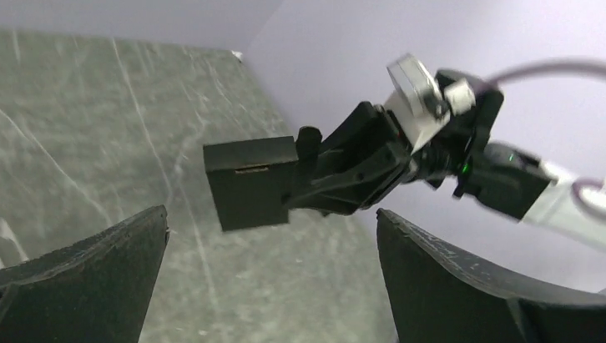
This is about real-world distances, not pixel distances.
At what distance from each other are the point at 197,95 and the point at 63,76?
0.777 feet

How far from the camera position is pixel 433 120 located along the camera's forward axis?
31.6 cm

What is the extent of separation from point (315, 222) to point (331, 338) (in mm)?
219

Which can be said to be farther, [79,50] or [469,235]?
[469,235]

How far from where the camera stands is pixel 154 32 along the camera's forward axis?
663 millimetres

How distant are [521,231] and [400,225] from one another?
742 mm

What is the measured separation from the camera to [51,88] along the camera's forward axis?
46.0cm

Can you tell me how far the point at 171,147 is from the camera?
55.2cm

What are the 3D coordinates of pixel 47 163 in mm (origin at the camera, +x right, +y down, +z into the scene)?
(-296, -10, 399)

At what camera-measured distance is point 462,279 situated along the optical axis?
0.080 meters

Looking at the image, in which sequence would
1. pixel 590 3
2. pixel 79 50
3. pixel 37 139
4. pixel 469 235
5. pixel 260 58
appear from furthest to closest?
pixel 260 58 > pixel 469 235 > pixel 590 3 > pixel 79 50 > pixel 37 139

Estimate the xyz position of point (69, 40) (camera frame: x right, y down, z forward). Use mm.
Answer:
(-358, -201, 532)

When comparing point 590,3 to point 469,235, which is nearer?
point 590,3

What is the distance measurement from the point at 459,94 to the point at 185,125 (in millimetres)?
438

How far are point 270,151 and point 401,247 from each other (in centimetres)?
20.2

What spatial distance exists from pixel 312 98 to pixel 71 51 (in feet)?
1.684

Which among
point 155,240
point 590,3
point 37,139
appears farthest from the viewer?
point 590,3

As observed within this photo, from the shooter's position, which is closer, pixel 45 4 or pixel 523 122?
pixel 45 4

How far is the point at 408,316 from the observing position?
0.111 metres

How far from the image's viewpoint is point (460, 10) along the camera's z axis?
70.3cm

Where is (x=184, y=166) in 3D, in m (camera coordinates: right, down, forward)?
(-0.182, -0.008, 0.547)

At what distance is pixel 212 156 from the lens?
0.298 metres

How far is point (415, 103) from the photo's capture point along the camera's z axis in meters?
0.307
